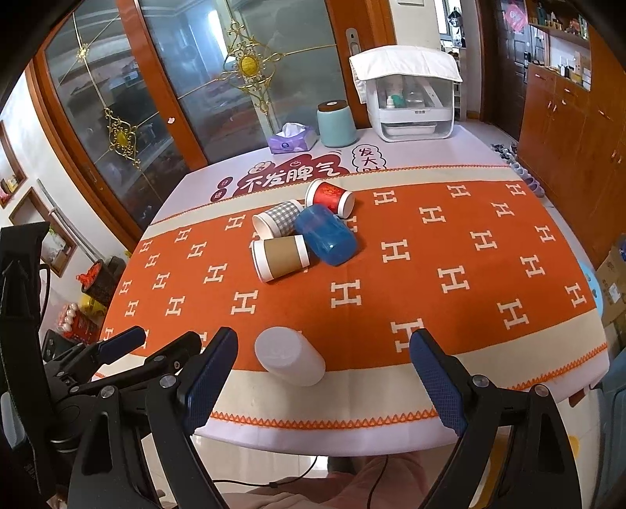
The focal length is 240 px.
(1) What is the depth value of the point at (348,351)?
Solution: 31.6 cm
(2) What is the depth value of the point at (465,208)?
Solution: 42.5 cm
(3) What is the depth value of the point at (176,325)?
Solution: 40.1 cm
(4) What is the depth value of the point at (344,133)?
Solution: 64.1 cm
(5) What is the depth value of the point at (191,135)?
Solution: 73.8 cm
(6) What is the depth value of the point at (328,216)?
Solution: 40.0 cm
